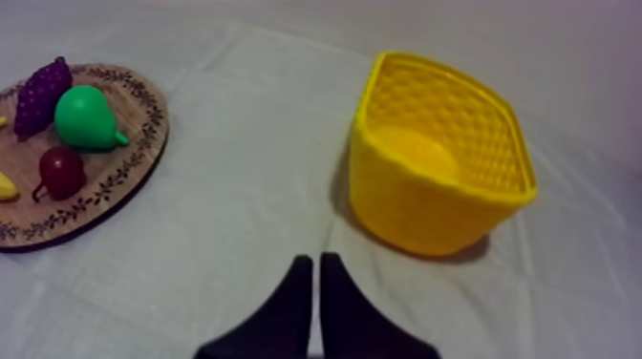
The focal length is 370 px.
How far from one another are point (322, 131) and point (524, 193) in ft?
0.816

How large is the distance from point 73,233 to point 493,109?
474 mm

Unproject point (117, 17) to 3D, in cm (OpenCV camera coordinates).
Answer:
(-39.8, -30.2, 55.7)

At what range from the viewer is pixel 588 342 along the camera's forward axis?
0.314 meters

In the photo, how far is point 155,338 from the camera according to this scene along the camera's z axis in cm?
23.6

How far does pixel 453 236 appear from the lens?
0.317m

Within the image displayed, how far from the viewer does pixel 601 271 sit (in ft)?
1.302

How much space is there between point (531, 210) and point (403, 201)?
25.4 centimetres

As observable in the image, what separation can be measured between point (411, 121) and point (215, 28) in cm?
37.5

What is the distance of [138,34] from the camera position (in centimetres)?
52.3

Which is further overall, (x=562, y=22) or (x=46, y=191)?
(x=562, y=22)

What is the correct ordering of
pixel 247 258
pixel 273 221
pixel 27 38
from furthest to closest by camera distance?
pixel 27 38, pixel 273 221, pixel 247 258

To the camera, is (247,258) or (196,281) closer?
(196,281)

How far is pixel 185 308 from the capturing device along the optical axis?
260mm

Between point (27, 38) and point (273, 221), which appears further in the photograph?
point (27, 38)

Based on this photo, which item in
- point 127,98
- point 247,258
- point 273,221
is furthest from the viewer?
point 127,98

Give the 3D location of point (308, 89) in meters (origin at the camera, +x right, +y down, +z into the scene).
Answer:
(-0.033, -0.126, 0.506)

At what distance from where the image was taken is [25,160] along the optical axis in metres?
0.305

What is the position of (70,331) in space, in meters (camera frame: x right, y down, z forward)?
(-0.200, 0.116, 0.215)

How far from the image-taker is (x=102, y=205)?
0.290 metres

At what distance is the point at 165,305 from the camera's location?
0.846ft

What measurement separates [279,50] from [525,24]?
0.422 m

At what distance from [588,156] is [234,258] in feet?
2.207
